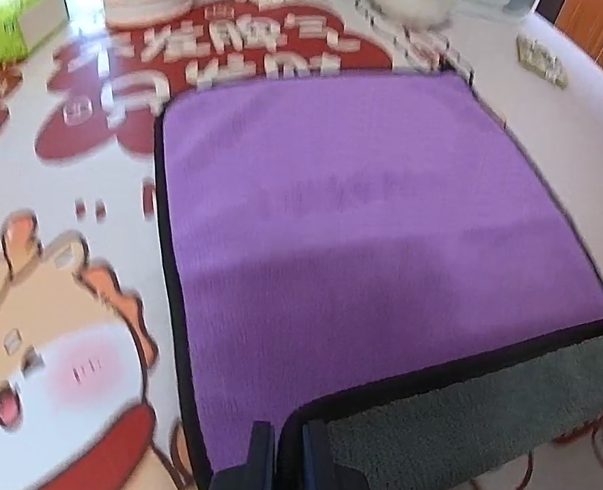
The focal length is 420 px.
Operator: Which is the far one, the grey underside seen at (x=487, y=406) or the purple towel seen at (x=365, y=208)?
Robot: purple towel
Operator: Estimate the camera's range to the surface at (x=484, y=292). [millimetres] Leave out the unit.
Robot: 234
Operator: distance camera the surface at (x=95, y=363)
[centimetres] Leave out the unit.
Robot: 18.7
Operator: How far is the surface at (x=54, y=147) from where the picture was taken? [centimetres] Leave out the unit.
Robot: 27.6
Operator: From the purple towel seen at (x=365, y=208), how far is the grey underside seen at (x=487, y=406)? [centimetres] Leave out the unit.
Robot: 15.3
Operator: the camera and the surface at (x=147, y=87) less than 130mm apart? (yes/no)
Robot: no
